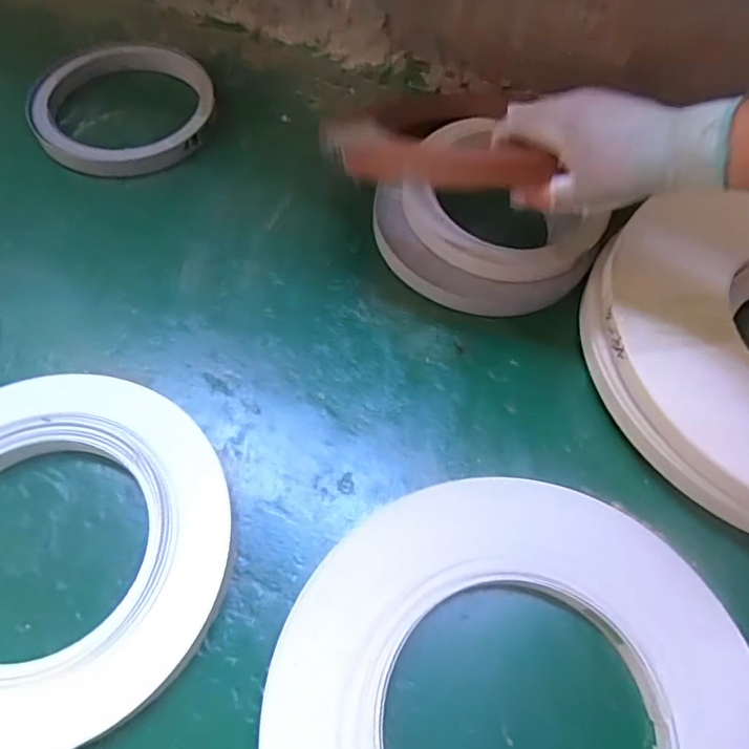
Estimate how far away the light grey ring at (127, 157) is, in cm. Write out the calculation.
Edges: (27, 110), (214, 110)
Actual span ~ 22.2 cm
Apparent span = 214 - 27 = 187 px
Focal length ~ 590 px
Distance = focal length * actual span / apparent span = 590 * 22.2 / 187 = 70.0 cm
